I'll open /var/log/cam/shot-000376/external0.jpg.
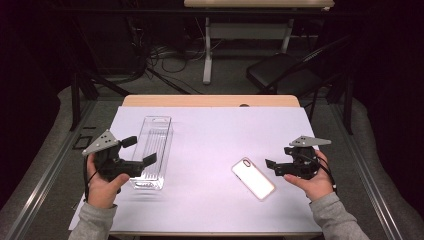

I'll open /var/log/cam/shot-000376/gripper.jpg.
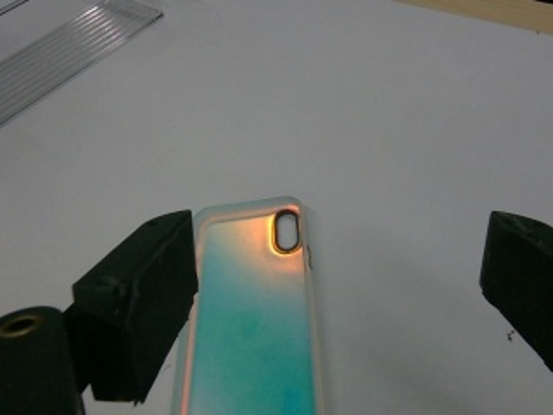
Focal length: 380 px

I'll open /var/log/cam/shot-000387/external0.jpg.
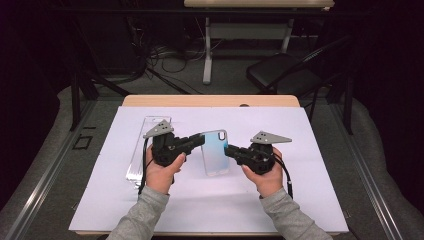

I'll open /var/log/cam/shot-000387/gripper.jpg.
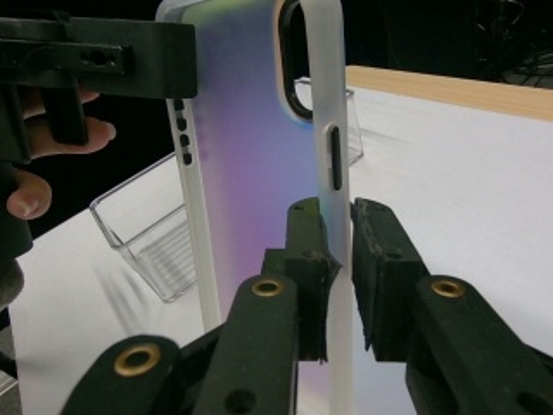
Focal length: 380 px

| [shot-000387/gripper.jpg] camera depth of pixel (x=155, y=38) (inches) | 4.8 |
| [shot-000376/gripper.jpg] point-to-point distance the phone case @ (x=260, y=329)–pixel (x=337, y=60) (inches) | 9.5 |
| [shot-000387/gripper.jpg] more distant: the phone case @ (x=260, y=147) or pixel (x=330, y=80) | phone case @ (x=260, y=147) |
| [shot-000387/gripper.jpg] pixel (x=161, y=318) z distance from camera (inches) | 12.5 |
